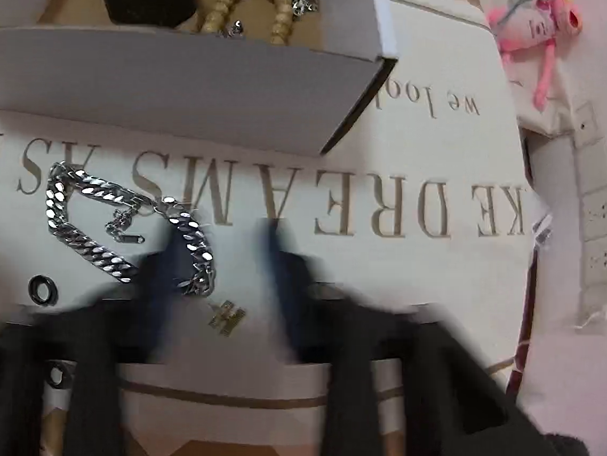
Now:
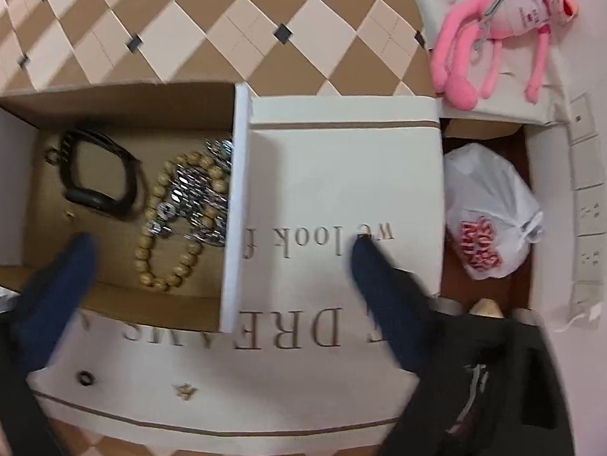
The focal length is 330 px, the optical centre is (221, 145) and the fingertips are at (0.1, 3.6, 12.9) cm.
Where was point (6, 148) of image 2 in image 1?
out of view
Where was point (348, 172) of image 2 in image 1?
[427, 41]
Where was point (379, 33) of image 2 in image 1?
out of view
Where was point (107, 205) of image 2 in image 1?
out of view
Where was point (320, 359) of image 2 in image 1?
[433, 255]
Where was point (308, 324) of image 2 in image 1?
[413, 199]
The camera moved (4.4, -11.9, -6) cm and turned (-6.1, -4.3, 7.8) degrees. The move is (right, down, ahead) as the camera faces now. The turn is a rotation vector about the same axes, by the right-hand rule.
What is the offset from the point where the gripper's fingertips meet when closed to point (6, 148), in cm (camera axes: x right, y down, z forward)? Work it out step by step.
Same point in image 1: out of view, so can't triangulate
Estimated depth: about 20.7 cm
Right of the camera: about -16.0 cm
Down from the camera: about 0.2 cm
Offset = (right, down, depth) - fingertips = (-16.0, 0.2, 20.7) - (0.1, 3.6, 12.9) = (-16.1, -3.4, 7.8) cm
Would closing now pinch that exact spot? no
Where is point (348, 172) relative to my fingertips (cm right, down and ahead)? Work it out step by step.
Same point in image 1: (427, 41)
Lens distortion: too large to triangulate
Estimated depth: about 21.1 cm
Right of the camera: about 8.6 cm
Down from the camera: about 1.8 cm
Offset = (right, down, depth) - fingertips = (8.6, 1.8, 21.1) - (0.1, 3.6, 12.9) = (8.5, -1.8, 8.2) cm
Would closing now pinch that exact spot? no
